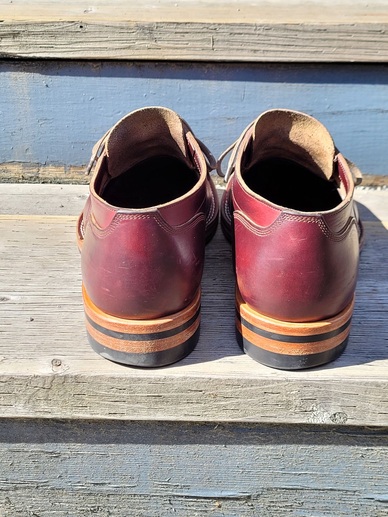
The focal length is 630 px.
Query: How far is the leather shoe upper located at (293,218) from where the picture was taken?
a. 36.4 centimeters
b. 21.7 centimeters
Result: a. 36.4 centimeters
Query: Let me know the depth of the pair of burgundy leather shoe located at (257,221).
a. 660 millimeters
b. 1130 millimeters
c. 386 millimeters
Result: c. 386 millimeters
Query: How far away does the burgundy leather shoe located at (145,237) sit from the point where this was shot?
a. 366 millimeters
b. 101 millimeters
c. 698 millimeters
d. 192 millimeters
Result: a. 366 millimeters
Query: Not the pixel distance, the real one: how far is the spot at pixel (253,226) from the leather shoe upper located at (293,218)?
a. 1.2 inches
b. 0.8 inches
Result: a. 1.2 inches
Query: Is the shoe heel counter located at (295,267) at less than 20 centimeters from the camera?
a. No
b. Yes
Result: a. No
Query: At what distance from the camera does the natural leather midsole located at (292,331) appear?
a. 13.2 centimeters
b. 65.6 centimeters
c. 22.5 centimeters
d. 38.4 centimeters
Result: d. 38.4 centimeters
